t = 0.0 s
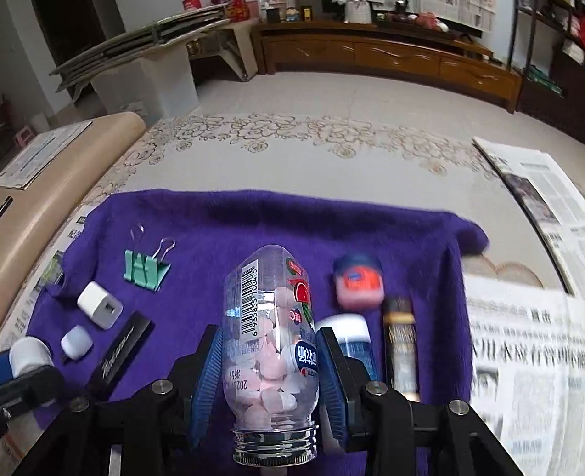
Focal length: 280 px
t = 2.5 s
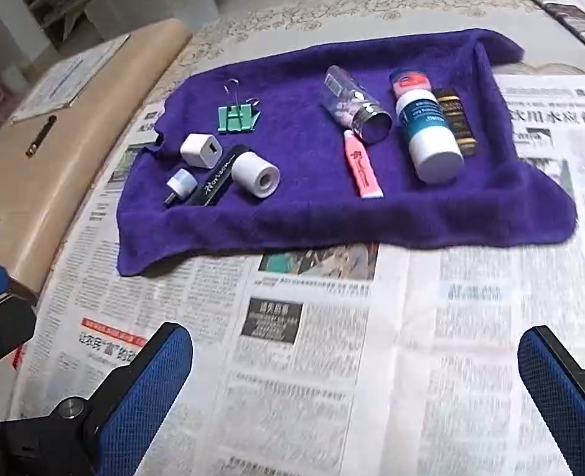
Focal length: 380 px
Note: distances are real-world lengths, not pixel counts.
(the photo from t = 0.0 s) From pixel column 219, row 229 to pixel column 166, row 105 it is 1342 millimeters.
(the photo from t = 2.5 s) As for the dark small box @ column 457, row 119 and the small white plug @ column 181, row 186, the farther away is the small white plug.
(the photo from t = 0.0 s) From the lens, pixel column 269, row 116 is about 399 millimeters away.
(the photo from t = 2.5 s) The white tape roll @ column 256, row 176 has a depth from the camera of 295 millimeters.
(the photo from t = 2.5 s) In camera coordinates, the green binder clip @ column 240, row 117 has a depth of 366 millimeters.
